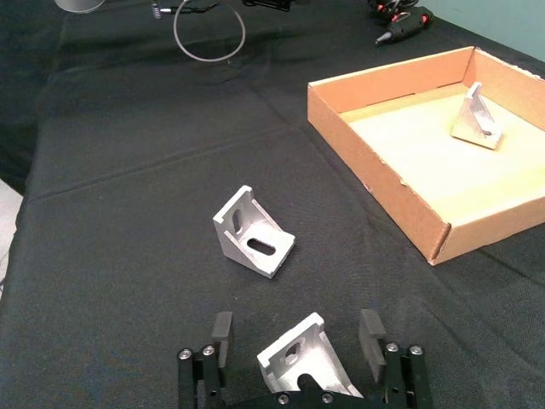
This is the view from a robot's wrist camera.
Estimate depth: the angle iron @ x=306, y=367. 17.1 cm.
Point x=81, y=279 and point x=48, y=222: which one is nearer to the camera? Point x=81, y=279.
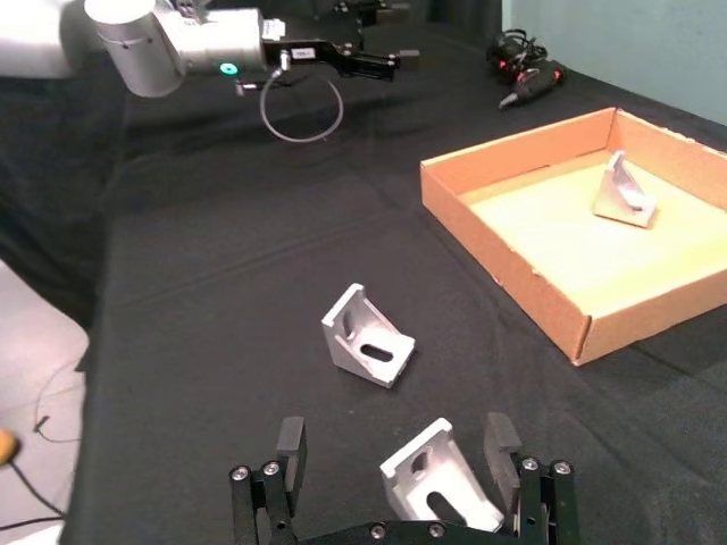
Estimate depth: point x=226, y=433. 24.8 cm.
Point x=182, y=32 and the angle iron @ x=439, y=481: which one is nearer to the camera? The angle iron @ x=439, y=481.
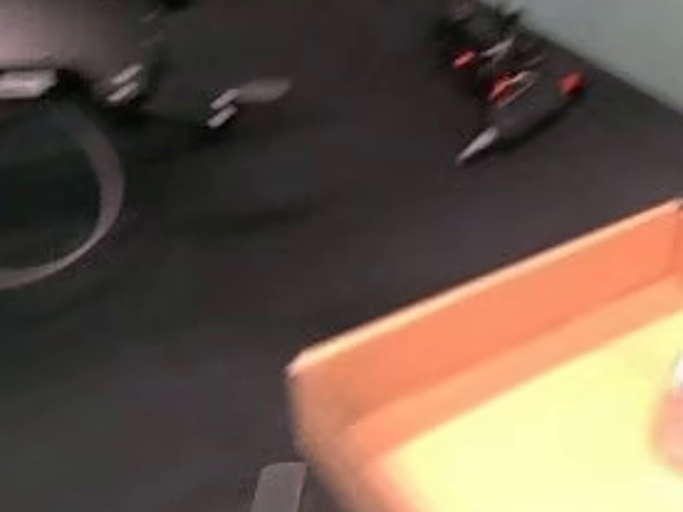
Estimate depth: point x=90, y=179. 55.0 cm.
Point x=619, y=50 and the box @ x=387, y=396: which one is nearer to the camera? The box @ x=387, y=396.
